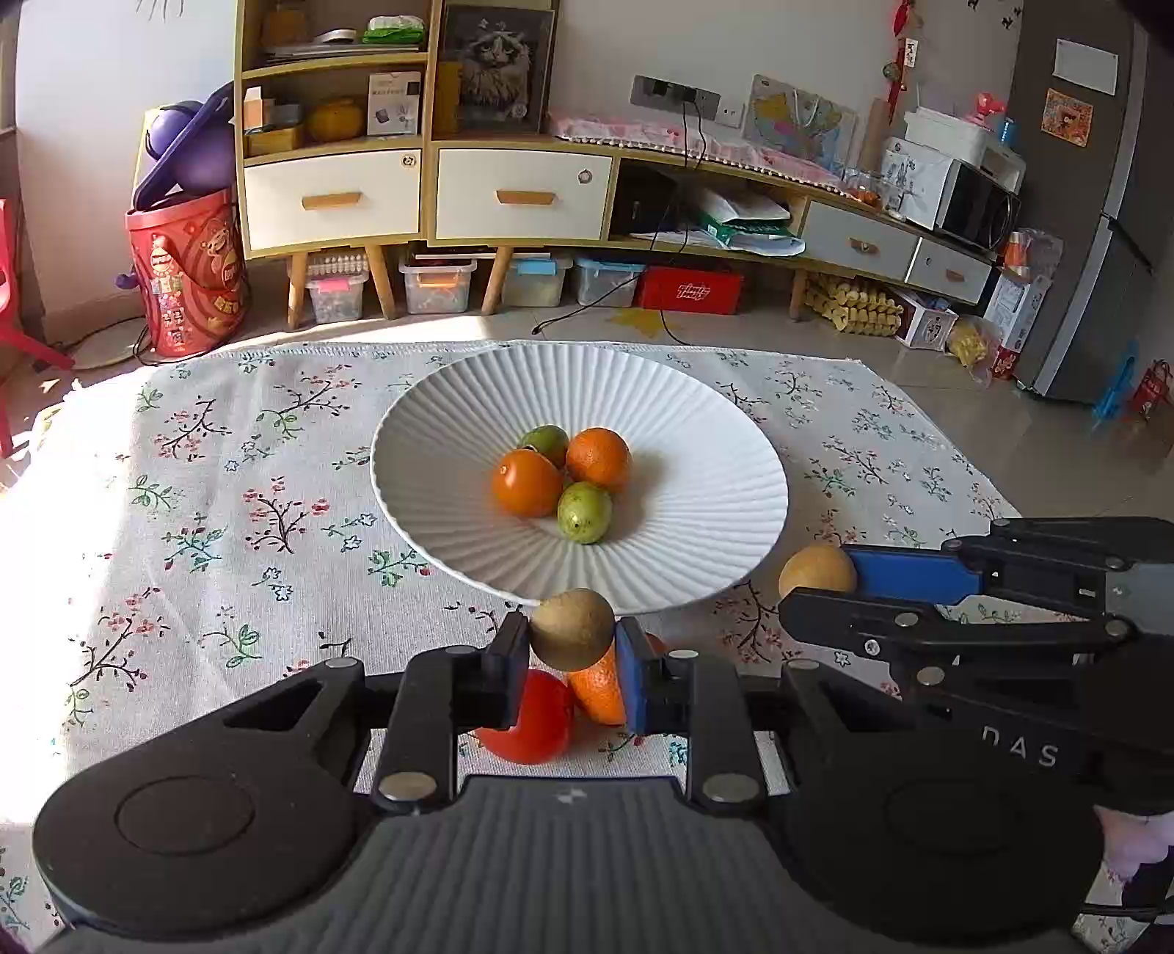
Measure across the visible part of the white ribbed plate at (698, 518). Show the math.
Real size ~ 20.4 cm
Edges: (371, 455), (787, 499)
Apparent size = sqrt((787 - 371)**2 + (499 - 455)**2) = 418 px
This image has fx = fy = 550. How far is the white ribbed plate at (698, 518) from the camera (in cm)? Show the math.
Depth = focal length * real size / apparent size = 550 * 20.4 / 418 = 26.8 cm
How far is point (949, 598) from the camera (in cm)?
14.9
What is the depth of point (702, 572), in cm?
22.9
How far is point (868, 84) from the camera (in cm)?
112.6
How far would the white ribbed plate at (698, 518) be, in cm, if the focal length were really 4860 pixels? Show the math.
Depth = focal length * real size / apparent size = 4860 * 20.4 / 418 = 237.2 cm
